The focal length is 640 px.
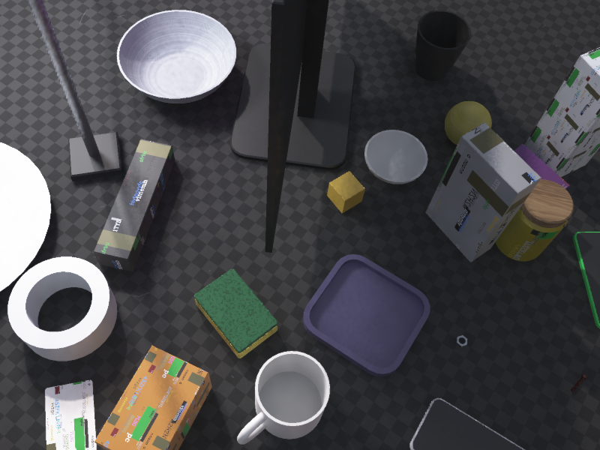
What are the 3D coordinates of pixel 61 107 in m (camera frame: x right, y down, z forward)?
(-0.352, -0.173, 0.943)

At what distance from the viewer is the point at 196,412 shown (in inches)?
28.91

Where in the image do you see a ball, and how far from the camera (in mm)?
(465, 119), 900 mm

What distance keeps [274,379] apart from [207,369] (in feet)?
0.270

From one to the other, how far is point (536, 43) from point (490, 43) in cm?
8.0

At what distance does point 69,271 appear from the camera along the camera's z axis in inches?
30.26

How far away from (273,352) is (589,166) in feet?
1.798

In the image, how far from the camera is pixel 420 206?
0.898 metres

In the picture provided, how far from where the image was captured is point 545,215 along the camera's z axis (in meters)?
0.775

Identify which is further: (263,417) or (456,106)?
(456,106)

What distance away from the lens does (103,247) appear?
79.8 cm

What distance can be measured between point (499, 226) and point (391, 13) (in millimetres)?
472

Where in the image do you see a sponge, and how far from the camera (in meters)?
(236, 313), 0.776 meters

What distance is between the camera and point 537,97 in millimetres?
1007

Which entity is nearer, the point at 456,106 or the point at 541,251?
the point at 541,251

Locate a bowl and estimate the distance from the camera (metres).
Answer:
[395, 157], 0.931 metres

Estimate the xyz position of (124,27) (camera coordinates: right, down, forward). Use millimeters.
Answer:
(-281, -318, 1026)

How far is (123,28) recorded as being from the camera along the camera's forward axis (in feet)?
3.363

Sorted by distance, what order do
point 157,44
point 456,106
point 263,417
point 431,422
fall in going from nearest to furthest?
point 263,417, point 431,422, point 456,106, point 157,44

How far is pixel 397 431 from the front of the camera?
0.749 m
